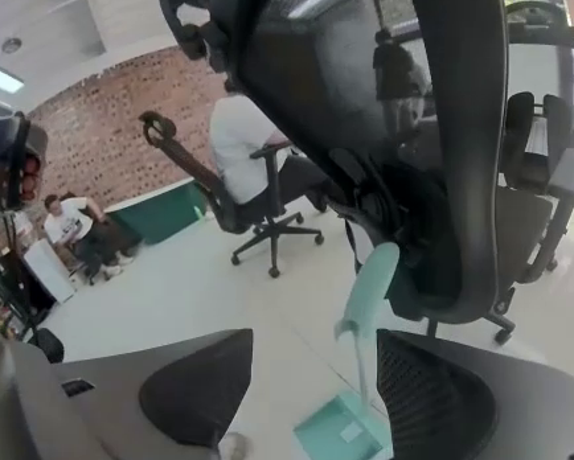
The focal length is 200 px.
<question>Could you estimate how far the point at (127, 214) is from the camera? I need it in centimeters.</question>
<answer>247.0 cm.</answer>
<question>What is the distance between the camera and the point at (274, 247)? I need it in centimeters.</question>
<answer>164.3 cm.</answer>
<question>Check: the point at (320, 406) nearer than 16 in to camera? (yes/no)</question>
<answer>No.</answer>
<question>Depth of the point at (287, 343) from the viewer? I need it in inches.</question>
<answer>41.6 in.</answer>
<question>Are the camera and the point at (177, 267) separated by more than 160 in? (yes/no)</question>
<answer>No.</answer>
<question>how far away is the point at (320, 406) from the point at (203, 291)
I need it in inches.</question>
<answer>50.6 in.</answer>
